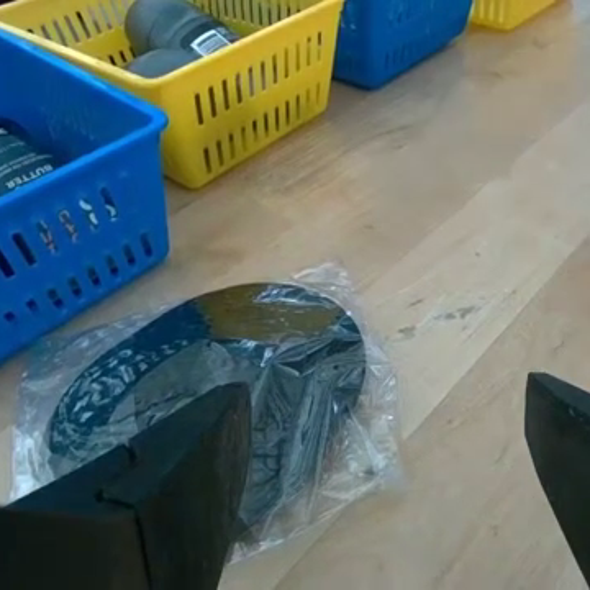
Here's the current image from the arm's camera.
Along its own axes, the gripper should go toward the dark bottle located at column 9, row 163 by 14.6 centimeters to the left and 3.5 centimeters up.
The gripper's remaining advance to be level with the dark bottle located at column 9, row 163 is 12.8 centimeters.
